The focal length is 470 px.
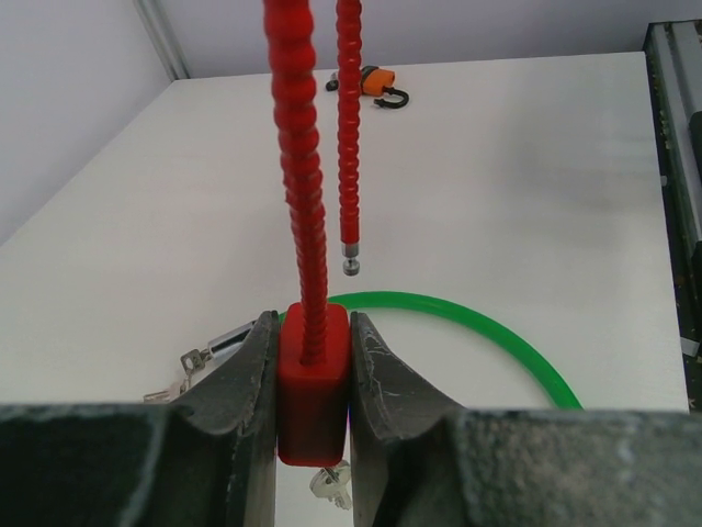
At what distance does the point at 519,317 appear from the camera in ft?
1.162

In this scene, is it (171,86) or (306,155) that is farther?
(171,86)

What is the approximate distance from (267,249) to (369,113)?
0.808 ft

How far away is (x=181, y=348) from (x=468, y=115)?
0.401 meters

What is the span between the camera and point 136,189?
58.6 centimetres

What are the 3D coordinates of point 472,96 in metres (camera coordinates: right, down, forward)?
(0.146, -0.203, 0.578)

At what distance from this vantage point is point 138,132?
0.698 meters

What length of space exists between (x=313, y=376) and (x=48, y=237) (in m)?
0.574

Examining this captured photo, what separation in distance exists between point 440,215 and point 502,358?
0.524 ft

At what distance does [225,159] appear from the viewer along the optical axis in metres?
0.593

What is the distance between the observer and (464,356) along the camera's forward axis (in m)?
0.340

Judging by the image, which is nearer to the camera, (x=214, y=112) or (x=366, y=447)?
(x=366, y=447)

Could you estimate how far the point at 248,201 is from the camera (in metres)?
0.521

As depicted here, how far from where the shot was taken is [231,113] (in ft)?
2.220

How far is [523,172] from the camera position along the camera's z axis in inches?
18.28

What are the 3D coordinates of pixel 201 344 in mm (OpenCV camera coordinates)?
(-127, 68, 393)

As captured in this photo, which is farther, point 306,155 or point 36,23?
point 36,23

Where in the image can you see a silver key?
[332,484]
